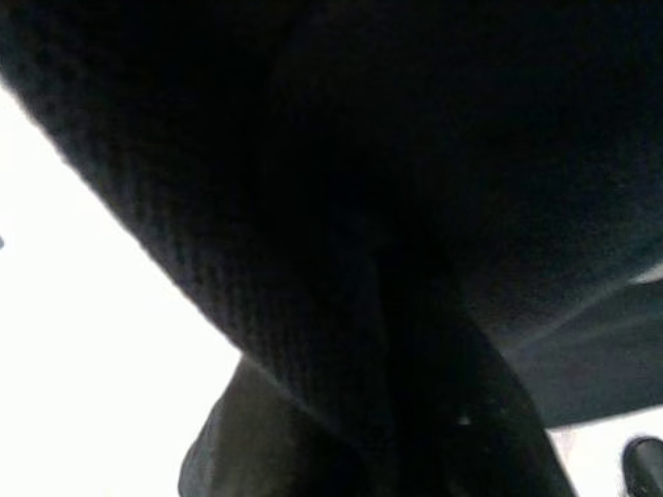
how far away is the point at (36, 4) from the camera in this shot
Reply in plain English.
Estimated at 5.9 centimeters.
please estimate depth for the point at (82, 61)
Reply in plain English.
Its depth is about 6.3 centimeters.
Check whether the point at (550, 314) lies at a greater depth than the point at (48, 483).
no
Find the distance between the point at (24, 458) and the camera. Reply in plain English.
66.9 centimeters, roughly.
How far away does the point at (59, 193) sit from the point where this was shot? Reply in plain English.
I'd say 76.5 centimeters.
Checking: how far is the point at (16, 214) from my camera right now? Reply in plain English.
It's roughly 75.9 centimeters from the lens.
